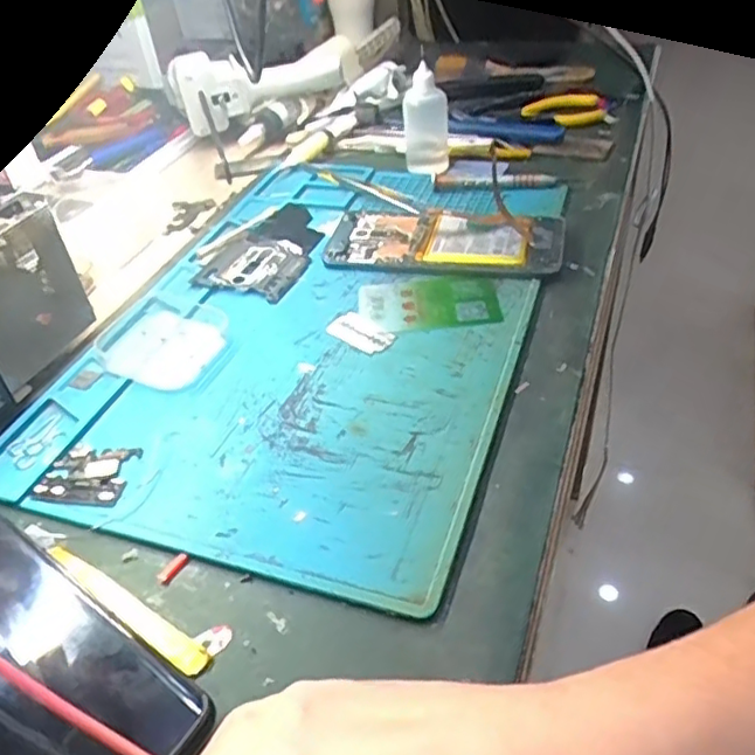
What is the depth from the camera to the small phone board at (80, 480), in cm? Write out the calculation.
Edges: (31, 496), (142, 450)
Real span parallel to the image plane ≈ 6.0 cm
Span in the image = sqrt((142 - 31)^2 + (496 - 450)^2) = 120 px
Focal length ≈ 690 px
Distance = focal length * real span / span in the image = 690 * 6.0 / 120 = 34.5 cm
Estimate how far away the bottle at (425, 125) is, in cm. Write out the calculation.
Edges: (422, 59), (422, 174)
Real span parallel to the image plane ≈ 9.3 cm
Span in the image = 174 - 59 = 115 px
Distance = focal length * real span / span in the image = 690 * 9.3 / 115 = 55.8 cm
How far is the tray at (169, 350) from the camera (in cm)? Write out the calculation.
Edges: (95, 343), (228, 343)
Real span parallel to the image plane ≈ 8.0 cm
Span in the image = 228 - 95 = 133 px
Distance = focal length * real span / span in the image = 690 * 8.0 / 133 = 41.5 cm
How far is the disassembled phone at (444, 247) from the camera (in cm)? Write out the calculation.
Edges: (330, 238), (564, 250)
Real span parallel to the image plane ≈ 16.1 cm
Span in the image = sqrt((564 - 330)^2 + (250 - 238)^2) = 234 px
Distance = focal length * real span / span in the image = 690 * 16.1 / 234 = 47.5 cm
